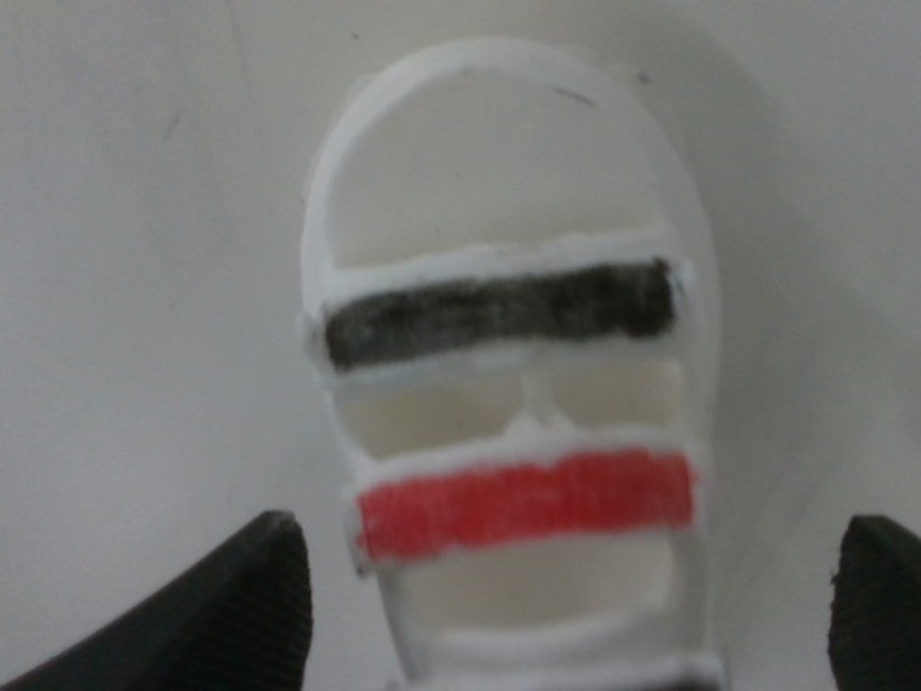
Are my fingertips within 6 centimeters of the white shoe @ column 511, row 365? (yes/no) Yes.
